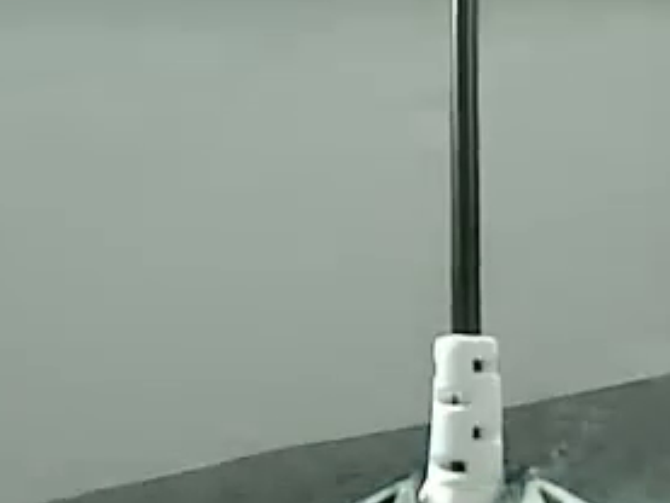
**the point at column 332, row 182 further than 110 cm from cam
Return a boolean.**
false

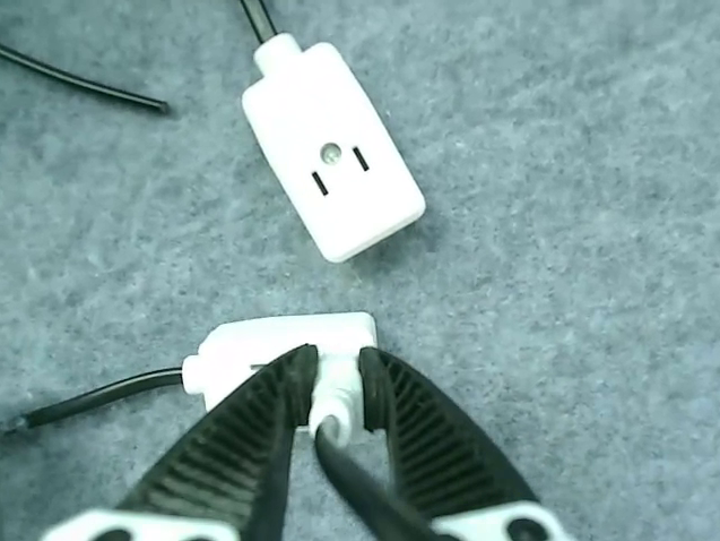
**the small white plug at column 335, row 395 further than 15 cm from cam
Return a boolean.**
false

